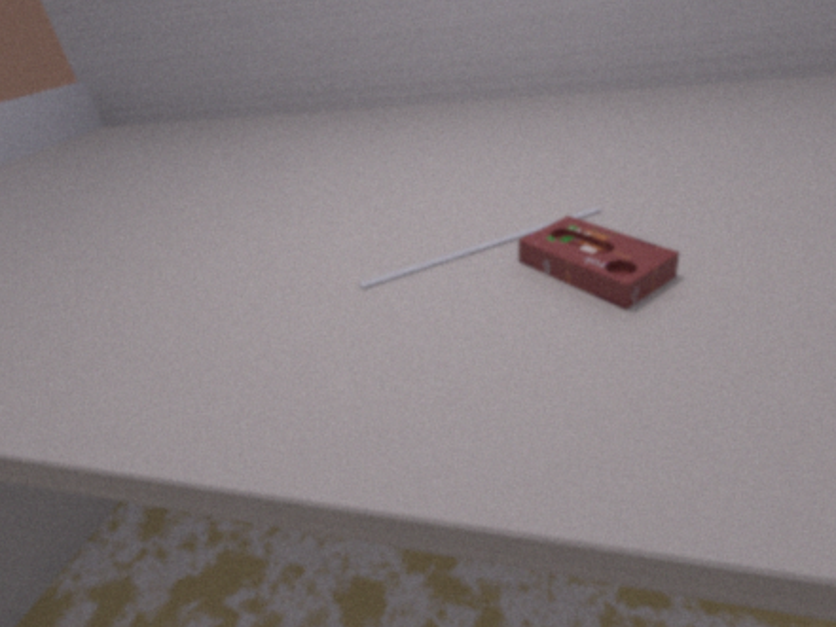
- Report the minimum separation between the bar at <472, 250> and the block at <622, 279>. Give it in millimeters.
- 24 mm
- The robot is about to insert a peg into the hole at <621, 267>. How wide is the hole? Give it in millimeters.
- 24 mm
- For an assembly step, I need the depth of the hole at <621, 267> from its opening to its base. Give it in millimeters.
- 9 mm
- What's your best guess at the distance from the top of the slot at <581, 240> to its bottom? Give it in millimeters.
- 8 mm
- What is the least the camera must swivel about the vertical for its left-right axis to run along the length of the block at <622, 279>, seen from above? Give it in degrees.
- 55 deg
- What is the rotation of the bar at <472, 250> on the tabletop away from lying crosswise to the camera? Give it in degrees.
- 23 deg
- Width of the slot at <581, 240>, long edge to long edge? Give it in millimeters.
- 24 mm
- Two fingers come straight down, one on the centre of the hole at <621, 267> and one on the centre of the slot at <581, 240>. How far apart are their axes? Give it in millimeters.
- 54 mm
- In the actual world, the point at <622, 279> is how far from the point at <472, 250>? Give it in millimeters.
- 151 mm
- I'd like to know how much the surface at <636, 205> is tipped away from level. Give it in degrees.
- 0 deg
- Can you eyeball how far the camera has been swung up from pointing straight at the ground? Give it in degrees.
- 56 deg
